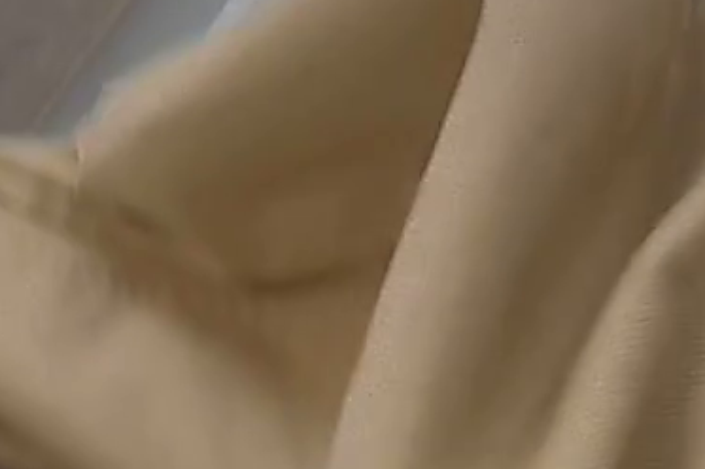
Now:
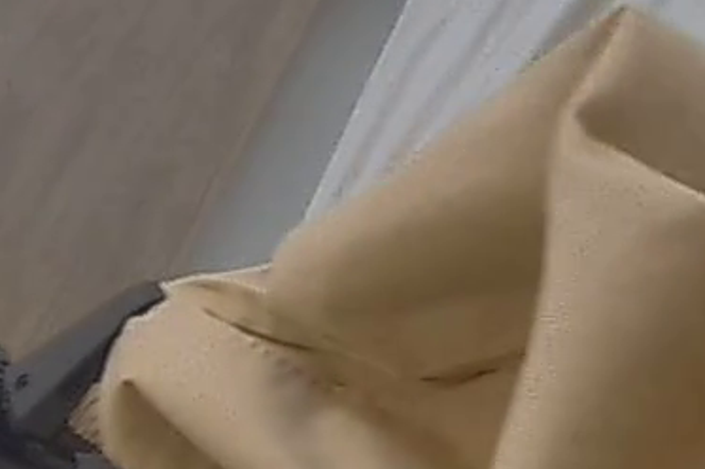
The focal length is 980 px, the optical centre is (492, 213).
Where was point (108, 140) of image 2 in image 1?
out of view
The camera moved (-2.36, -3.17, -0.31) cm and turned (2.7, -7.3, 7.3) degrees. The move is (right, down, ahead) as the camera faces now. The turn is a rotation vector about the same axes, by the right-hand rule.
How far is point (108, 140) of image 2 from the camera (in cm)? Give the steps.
In image 1: out of view, so can't triangulate
Depth by eye: about 104.1 cm
